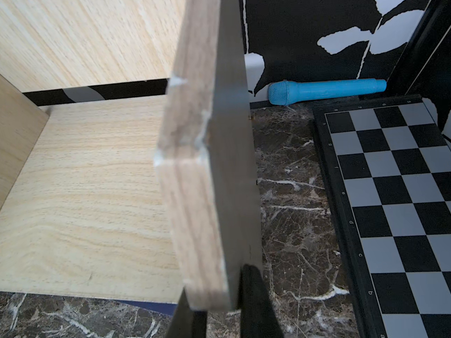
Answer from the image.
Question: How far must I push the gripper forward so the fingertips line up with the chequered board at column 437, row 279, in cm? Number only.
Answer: 12.2

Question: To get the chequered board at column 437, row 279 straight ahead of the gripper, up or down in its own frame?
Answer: down

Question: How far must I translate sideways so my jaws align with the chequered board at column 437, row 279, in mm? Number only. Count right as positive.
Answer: 259

